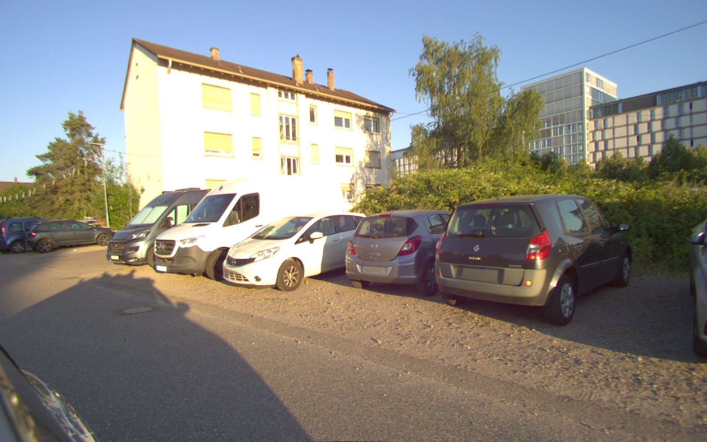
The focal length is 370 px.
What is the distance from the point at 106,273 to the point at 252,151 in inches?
545

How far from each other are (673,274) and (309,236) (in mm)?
7011

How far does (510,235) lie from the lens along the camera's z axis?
180 inches

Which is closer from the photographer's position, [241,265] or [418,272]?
[418,272]

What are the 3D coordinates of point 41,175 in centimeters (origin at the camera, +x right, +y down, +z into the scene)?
(-5570, -774, 6673)

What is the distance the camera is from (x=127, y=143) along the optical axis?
89.0 ft

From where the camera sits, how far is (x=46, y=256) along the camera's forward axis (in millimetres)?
17513

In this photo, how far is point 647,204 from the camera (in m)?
8.23

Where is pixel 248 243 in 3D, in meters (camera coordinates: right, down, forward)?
(-2.10, 0.48, 7.70)

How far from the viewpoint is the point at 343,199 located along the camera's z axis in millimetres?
12424

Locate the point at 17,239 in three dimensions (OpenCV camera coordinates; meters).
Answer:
(-17.44, 1.00, 19.40)

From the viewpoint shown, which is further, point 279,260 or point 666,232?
point 666,232

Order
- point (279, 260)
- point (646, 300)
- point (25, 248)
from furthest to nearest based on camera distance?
1. point (25, 248)
2. point (279, 260)
3. point (646, 300)

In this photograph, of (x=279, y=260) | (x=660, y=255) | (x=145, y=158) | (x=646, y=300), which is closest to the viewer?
(x=646, y=300)

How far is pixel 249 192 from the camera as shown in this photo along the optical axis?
9518 mm

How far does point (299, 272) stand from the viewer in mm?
7379

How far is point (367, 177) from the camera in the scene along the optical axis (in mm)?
30237

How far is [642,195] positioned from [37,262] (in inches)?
808

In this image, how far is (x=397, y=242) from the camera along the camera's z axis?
20.4ft

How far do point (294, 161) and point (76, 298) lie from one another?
19778 mm

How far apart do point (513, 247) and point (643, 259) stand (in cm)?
552

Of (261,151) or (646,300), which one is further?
(261,151)

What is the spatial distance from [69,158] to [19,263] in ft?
180
